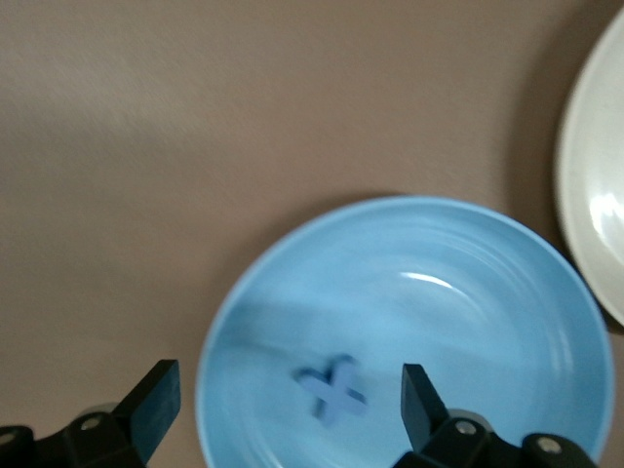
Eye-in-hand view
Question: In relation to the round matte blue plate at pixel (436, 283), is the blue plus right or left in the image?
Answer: Left.

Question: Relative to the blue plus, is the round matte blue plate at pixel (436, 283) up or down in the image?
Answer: Up.

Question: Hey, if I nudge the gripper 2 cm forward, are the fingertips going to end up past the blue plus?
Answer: Nope.

